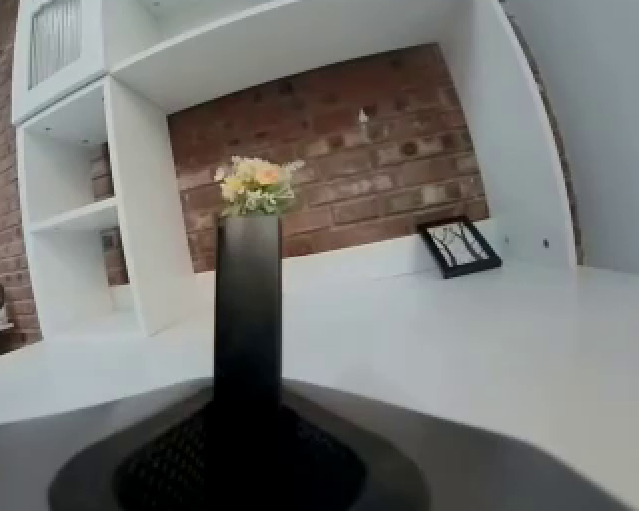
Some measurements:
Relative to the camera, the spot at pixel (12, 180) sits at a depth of 0.723 m.
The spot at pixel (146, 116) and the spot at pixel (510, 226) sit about 0.778 m from each other.
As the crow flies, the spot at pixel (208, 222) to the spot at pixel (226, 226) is 0.690 m.
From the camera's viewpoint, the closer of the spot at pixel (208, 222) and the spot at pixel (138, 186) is the spot at pixel (138, 186).
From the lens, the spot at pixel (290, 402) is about 0.096 m away.
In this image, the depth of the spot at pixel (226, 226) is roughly 0.095 m.
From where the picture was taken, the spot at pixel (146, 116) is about 0.527 m away.
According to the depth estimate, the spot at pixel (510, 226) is 0.570 m from the camera.
